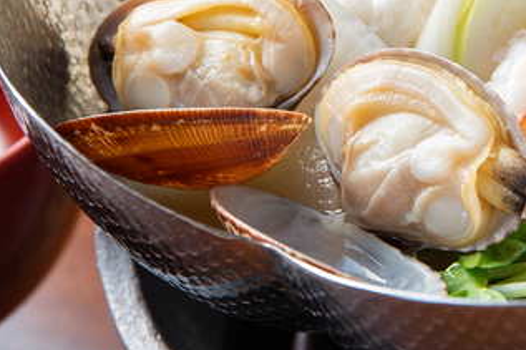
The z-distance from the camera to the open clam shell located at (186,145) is 30.4 cm.
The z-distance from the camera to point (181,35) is 32.3 cm.
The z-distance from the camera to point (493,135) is 30.1 cm.
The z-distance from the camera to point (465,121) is 30.1 cm.
